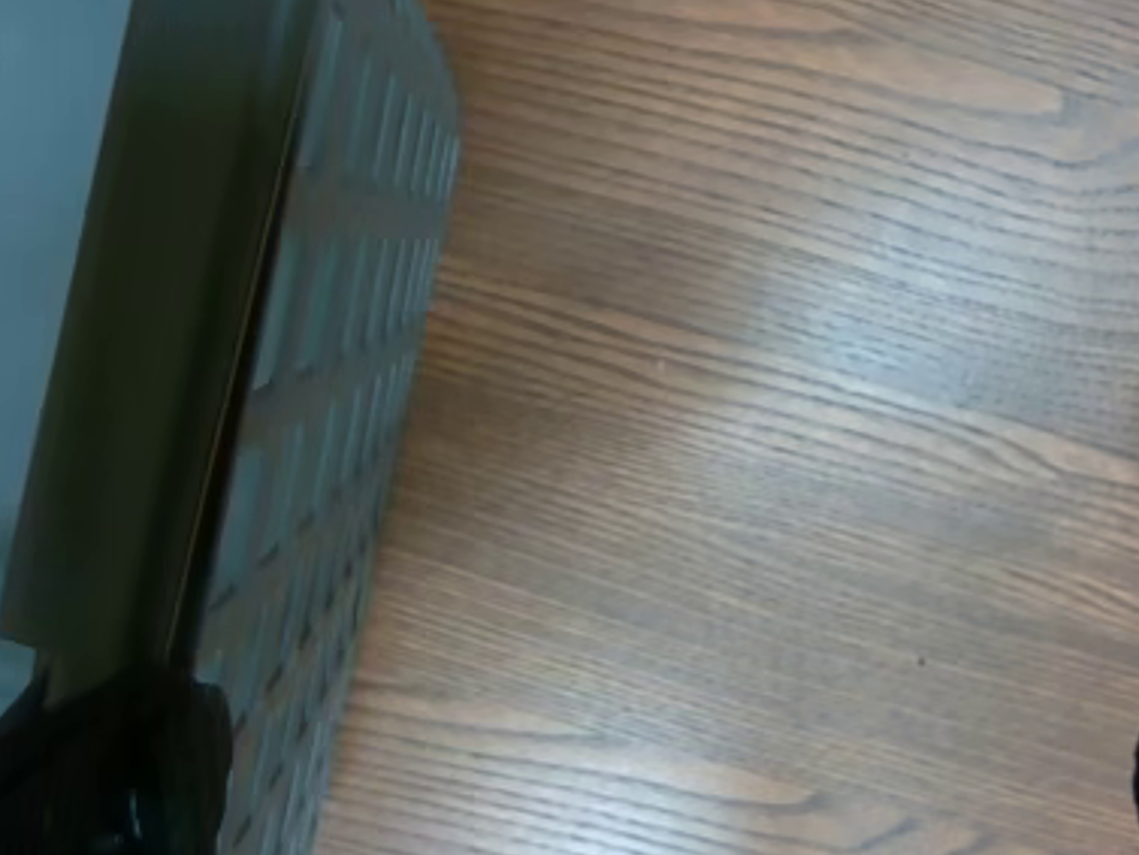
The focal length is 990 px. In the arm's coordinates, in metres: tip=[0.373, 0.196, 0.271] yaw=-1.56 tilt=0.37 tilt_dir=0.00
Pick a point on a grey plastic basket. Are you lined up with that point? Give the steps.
Grey plastic basket: at (80, 86)
Going straight down, the gripper lands at: (664, 398)
Gap right in the image ≈ -0.212 m
Gap up in the image ≈ 0.112 m
Image right, in the arm's axes = (cos(yaw), sin(yaw)) = (cos(-1.56), sin(-1.56)) = (0.011, -1.000)
Image up, in the arm's axes = (-sin(yaw), cos(yaw)) = (1.000, 0.011)
Move = gap right × image right + gap up × image up = -0.212 × (0.011, -1.000) + 0.112 × (1.000, 0.011) = (0.110, 0.213) m
Goal = tip + move = (0.373, 0.196) + (0.110, 0.213) = (0.483, 0.409) m
Distance to move = √(0.110² + 0.213²) = 0.240 m
Lined up (within 0.02 m)? 0.240 ≥ 0.02, so no
